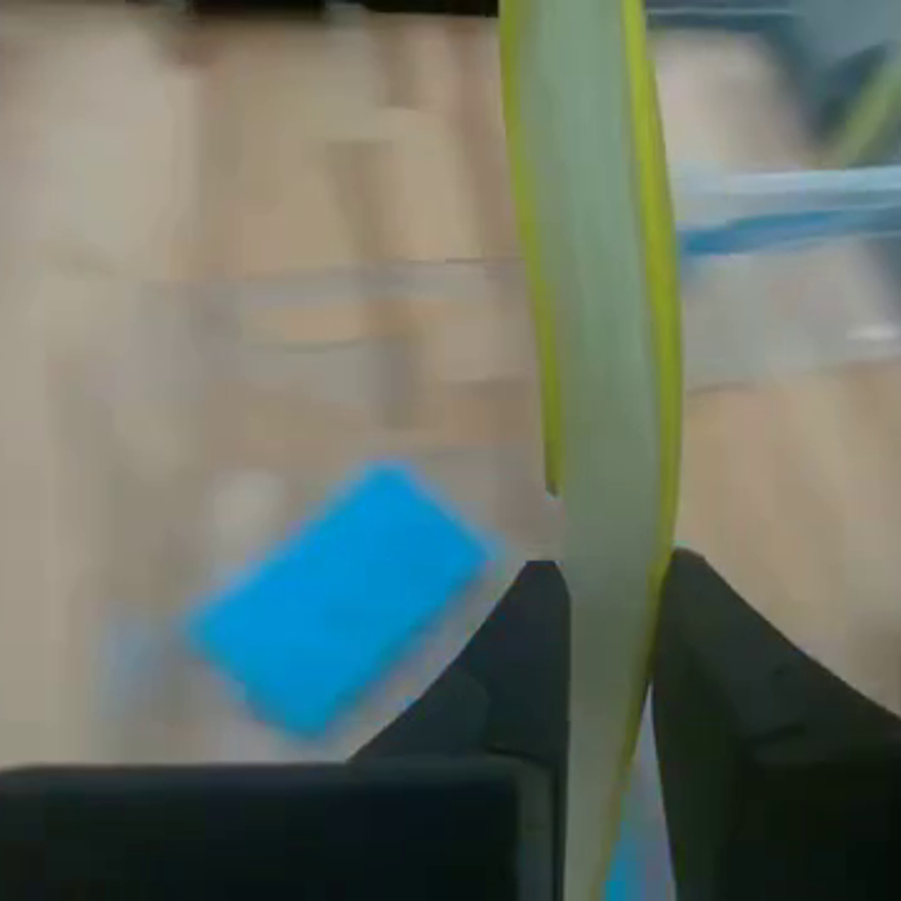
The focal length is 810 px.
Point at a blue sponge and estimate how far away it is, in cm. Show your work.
Position in the image: (316, 616)
Edges: (243, 687), (436, 501)
Size in the image = sqrt((436 - 243)**2 + (687 - 501)**2) = 268 px
Actual size ~ 10.0 cm
Distance = focal length * actual size / size in the image = 810 * 10.0 / 268 = 30.2 cm
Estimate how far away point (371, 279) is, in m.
0.416
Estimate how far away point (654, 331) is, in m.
0.090
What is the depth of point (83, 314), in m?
0.375
